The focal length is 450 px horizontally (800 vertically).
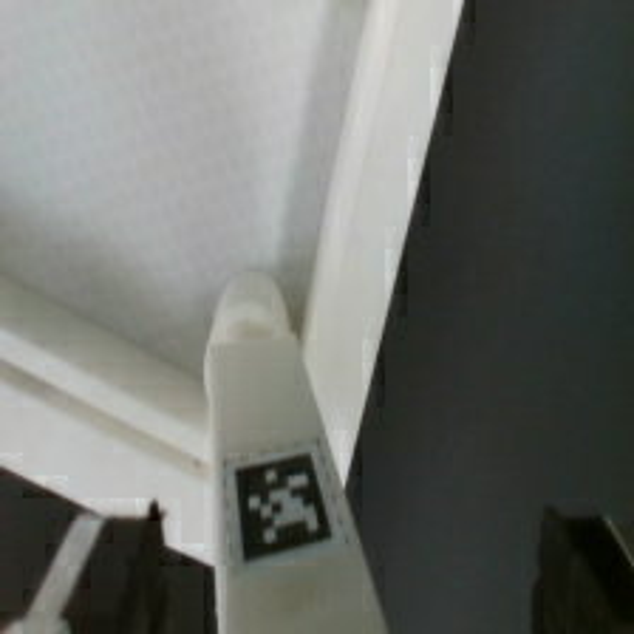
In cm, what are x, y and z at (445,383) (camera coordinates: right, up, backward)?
(5.9, -1.9, -21.2)

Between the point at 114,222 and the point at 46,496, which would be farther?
the point at 46,496

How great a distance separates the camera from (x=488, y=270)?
0.20m

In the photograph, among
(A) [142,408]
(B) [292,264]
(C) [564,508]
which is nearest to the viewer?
(A) [142,408]

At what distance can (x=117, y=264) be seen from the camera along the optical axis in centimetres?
19.1

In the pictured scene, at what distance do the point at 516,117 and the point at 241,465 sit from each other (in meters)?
0.15

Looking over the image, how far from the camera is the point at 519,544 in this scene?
0.759ft

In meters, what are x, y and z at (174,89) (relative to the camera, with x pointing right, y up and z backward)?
(-0.059, 0.050, -0.180)

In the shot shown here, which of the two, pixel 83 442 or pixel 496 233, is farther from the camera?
pixel 496 233

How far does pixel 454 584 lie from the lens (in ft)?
0.76

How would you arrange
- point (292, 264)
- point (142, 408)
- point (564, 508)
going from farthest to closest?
1. point (564, 508)
2. point (292, 264)
3. point (142, 408)

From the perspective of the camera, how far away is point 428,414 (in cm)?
21.4

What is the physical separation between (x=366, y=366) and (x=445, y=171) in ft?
0.20

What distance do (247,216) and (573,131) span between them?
14.2cm

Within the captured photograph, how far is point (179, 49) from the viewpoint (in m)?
0.18

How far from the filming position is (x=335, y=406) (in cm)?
17.9

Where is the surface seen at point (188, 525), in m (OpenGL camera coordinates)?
(-0.055, -0.050, -0.185)

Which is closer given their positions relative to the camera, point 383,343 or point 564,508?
point 383,343

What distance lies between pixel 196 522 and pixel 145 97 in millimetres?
99

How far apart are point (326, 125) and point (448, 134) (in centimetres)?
5.2

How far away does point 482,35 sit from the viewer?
185 mm

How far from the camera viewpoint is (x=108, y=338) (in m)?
0.19

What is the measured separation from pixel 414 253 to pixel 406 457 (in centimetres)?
5.7
